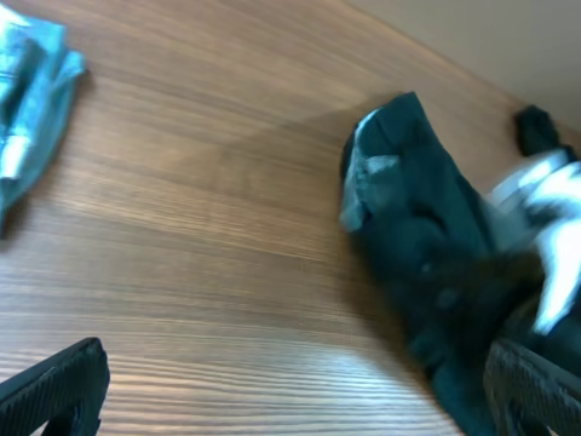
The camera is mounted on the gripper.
[request] Checking: how far is the surface at (177, 45) from the surface at (41, 369)? Round it.
[reply] Approximately 16 in
[request] I want to know how far the surface at (211, 23) is from the surface at (327, 346). Round it.
[reply] Approximately 15 in
[request] Which is farther from the spot the photo was taken from, the surface at (484, 61) or the surface at (327, 346)?
[reply] The surface at (484, 61)
[request] Give me the direct distance from the surface at (274, 150) to the surface at (484, 61). Round it.
[reply] Approximately 17 in
[request] At what distance from the camera does the surface at (211, 23) appear? Round it.
[reply] Approximately 18 in
